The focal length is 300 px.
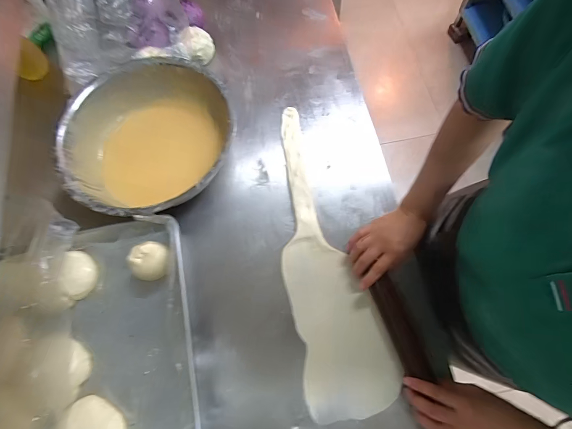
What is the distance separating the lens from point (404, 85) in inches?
67.85

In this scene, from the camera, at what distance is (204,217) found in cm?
59.5

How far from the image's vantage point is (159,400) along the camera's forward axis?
47.7cm

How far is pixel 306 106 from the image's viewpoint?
2.160ft

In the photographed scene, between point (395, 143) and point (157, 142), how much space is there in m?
1.298

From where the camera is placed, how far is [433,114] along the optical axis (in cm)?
164.7

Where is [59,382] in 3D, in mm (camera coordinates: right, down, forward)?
(-369, 275, 489)

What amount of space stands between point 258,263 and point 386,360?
0.268 metres

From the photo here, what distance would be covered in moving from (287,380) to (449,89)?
5.819ft

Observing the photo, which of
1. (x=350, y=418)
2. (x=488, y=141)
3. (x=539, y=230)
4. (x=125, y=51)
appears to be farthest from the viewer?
(x=125, y=51)

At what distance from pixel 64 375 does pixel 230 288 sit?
0.982 ft

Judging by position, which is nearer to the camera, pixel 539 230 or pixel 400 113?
pixel 539 230

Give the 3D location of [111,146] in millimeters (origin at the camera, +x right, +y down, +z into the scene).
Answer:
(-345, -135, 606)

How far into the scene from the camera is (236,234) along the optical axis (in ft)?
1.894

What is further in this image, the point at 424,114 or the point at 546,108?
the point at 424,114

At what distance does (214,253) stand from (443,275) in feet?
1.325

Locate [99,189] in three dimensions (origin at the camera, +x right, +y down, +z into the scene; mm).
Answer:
(-351, -47, 576)

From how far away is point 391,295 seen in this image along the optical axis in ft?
1.654

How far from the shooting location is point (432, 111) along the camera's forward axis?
1662 mm

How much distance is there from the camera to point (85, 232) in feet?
1.785

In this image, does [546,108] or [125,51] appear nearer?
[546,108]

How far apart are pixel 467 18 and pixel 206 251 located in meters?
1.997

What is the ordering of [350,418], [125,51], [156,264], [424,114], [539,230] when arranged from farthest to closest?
1. [424,114]
2. [125,51]
3. [156,264]
4. [350,418]
5. [539,230]
